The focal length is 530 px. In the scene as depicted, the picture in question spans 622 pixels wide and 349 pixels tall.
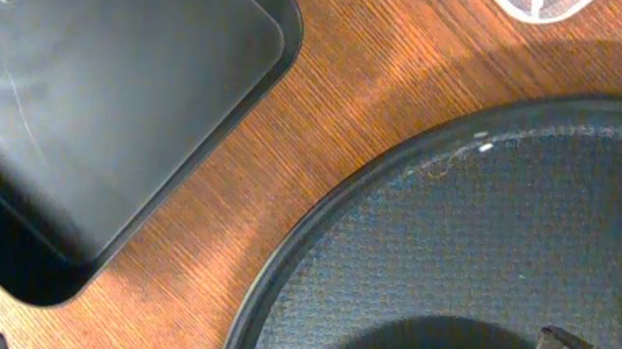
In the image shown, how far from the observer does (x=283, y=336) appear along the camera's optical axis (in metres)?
0.28

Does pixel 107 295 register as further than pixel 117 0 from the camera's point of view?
Yes

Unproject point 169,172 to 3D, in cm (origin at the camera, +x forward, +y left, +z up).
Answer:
(27.0, 7.3, 0.1)

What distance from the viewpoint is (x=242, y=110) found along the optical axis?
262mm

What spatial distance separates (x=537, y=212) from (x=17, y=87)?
0.27 metres

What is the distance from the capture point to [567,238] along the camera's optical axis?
0.899 feet

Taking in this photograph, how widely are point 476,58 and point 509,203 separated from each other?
7.4cm

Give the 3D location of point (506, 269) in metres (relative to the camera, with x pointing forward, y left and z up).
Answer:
(0.276, -0.098, -0.048)

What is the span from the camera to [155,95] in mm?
266

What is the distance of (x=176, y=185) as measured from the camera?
26.4 centimetres

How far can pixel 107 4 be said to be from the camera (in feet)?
0.85

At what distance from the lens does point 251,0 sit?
0.853 feet

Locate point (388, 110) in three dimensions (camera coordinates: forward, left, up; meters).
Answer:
(0.269, -0.038, 0.032)

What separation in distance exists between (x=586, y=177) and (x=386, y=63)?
11.4cm

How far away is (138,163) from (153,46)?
6.0 cm

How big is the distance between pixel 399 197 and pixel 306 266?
0.06 meters

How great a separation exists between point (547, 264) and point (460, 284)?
0.145ft

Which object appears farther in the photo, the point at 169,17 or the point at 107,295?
the point at 107,295

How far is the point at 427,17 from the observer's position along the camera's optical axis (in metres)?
0.26

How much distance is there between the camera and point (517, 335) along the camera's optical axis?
28.1 centimetres
